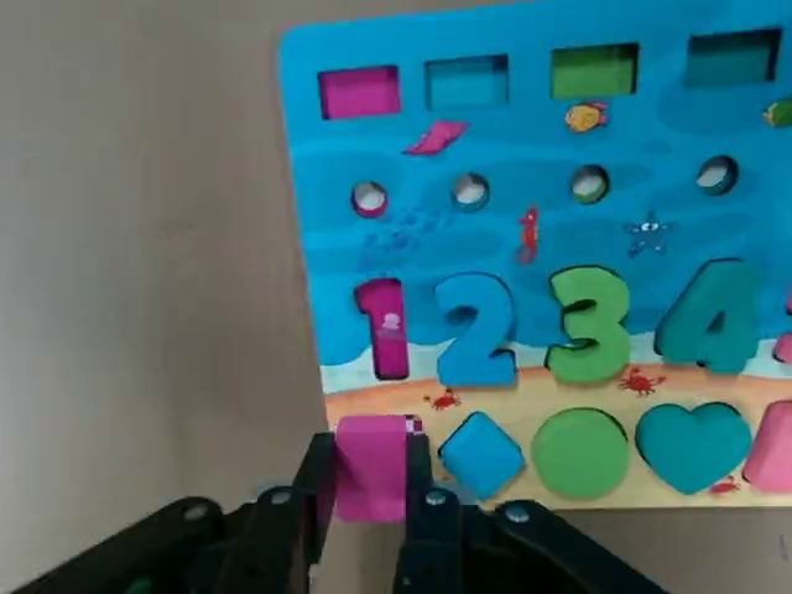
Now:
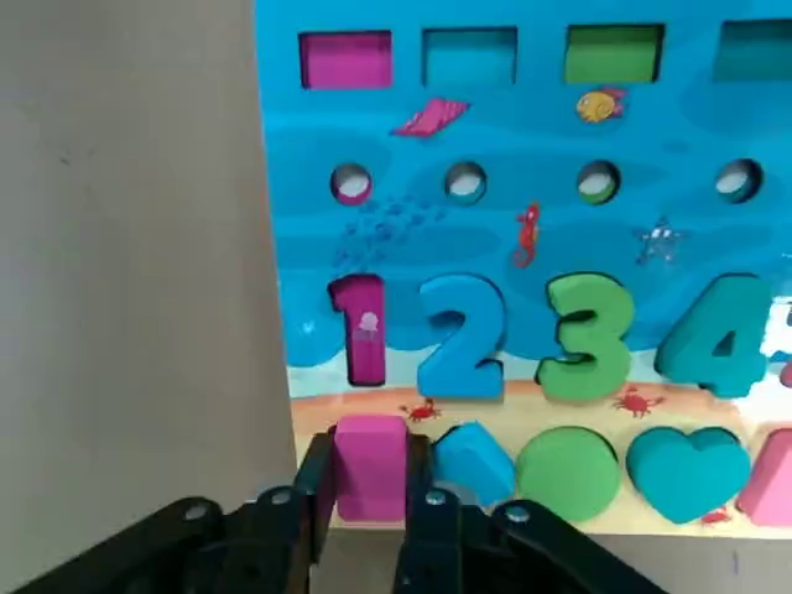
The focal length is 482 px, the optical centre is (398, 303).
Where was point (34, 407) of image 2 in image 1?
[134, 446]
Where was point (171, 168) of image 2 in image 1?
[243, 232]
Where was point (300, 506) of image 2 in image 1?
on the gripper
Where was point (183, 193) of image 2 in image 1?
[254, 251]
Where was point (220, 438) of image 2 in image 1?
[297, 462]
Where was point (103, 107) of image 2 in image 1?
[183, 185]
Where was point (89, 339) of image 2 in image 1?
[179, 383]
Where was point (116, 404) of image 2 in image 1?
[204, 438]
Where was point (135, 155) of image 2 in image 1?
[212, 223]
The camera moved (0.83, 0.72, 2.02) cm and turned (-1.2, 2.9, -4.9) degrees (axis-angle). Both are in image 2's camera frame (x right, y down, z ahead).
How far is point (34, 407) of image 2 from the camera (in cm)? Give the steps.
Match in image 1: (134, 446)
Lens distortion: small
Without the rotation = (134, 446) rotated by (1.2, -2.9, 4.9) degrees = (92, 415)
Disparity in x = 92 - 34 = 58 px
Pixels from centre = 92 - 398 = -306 px
Depth = (focal length · move right - pixels from centre · move ahead) / disparity = (482 · 0.83 - (-306) · 2.02) / 58 = (400.06 - (-618.12)) / 58 = 1018.18 / 58 = 17.6 cm
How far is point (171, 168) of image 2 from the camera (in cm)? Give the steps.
Match in image 1: (243, 232)
Lens distortion: small
Without the rotation = (243, 232) rotated by (1.2, -2.9, 4.9) degrees = (222, 206)
Disparity in x = 222 - 171 = 51 px
Pixels from centre = 222 - 398 = -176 px
Depth = (focal length · move right - pixels from centre · move ahead) / disparity = (482 · 0.83 - (-176) · 2.02) / 51 = (400.06 - (-355.52)) / 51 = 755.58 / 51 = 14.8 cm
